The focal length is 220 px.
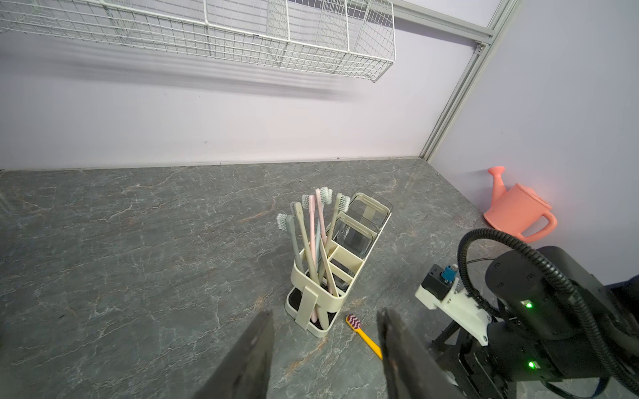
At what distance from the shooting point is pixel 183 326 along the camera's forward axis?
312 mm

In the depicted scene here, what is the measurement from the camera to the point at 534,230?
60.3 centimetres

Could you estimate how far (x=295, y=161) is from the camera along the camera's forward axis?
689mm

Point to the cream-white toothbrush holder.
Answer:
(340, 263)

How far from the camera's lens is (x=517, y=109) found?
0.65 metres

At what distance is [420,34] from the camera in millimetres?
612

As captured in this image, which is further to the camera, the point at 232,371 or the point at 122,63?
the point at 122,63

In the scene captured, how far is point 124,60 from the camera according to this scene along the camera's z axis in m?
0.42

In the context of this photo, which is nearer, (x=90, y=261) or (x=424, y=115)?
(x=90, y=261)

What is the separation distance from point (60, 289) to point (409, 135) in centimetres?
92.5

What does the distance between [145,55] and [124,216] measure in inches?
11.45

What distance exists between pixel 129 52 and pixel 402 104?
699mm

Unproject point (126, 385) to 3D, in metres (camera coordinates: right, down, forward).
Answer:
(-0.227, 0.205, 0.259)

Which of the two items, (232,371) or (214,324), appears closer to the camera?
(232,371)

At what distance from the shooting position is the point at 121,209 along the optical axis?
0.42 metres

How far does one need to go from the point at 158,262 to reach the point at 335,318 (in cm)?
30.0

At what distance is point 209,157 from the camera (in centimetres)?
59.3

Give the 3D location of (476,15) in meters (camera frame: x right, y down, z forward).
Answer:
(0.430, -0.475, 0.626)
